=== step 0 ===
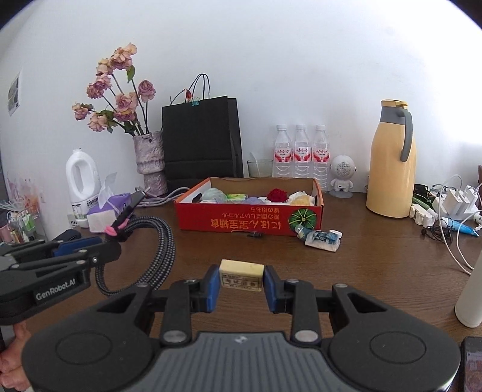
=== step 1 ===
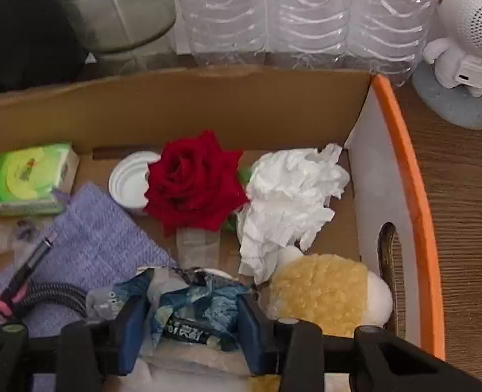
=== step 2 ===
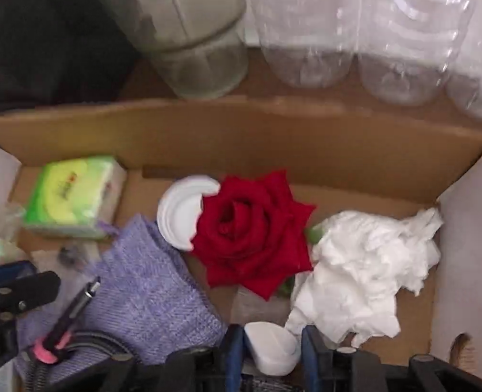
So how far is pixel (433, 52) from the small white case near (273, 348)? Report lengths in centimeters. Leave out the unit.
17.6
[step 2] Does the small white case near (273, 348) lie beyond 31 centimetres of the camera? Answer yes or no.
no
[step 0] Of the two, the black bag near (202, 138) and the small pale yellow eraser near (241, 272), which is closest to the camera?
small pale yellow eraser
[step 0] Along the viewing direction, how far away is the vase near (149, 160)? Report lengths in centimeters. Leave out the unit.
74.1
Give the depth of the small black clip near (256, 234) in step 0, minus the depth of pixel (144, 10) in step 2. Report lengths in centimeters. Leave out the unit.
30.0
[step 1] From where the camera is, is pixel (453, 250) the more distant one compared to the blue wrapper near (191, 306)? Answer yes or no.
yes
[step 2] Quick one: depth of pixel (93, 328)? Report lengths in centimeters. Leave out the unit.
17.5
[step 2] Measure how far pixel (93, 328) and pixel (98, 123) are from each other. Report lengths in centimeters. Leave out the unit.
11.0
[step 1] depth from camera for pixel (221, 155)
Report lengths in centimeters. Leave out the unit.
20.5
